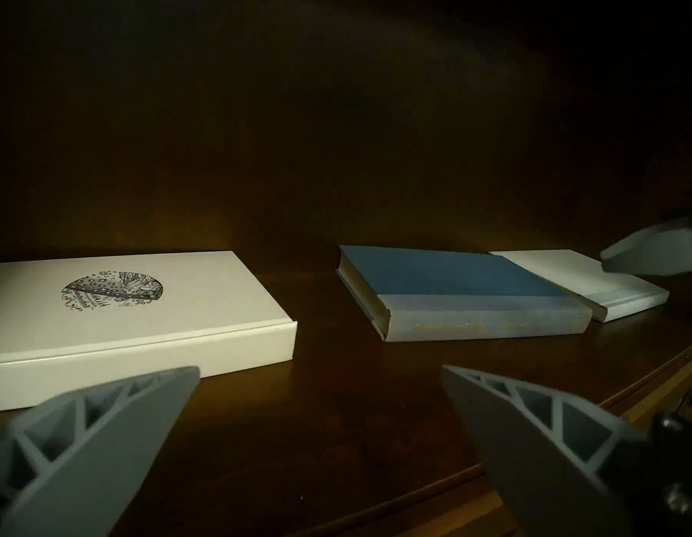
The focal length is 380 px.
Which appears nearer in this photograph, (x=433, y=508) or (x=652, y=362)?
(x=433, y=508)

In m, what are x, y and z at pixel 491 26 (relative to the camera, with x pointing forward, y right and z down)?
(0.433, 0.182, -0.296)

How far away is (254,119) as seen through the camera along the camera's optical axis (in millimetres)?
348

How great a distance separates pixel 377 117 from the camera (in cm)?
41.0

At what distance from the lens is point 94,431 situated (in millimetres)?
66

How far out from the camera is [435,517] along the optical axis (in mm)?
183

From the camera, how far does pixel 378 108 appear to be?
0.406m

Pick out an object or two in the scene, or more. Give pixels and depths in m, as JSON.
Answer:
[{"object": "round speckled emblem", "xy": [114, 289], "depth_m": 0.265}]

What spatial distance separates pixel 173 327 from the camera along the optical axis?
23.4 cm

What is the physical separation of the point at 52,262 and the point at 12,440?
30.0 cm

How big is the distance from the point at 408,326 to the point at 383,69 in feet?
0.891

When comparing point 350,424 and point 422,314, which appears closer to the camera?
point 350,424

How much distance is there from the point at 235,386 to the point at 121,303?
103 millimetres

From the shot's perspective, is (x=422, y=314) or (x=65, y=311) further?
(x=422, y=314)

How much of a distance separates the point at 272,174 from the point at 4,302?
0.848 ft

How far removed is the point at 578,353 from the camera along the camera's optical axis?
14.20 inches

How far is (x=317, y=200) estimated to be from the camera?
1.360ft

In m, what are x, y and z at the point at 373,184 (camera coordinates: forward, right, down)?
(0.442, 0.034, -0.099)
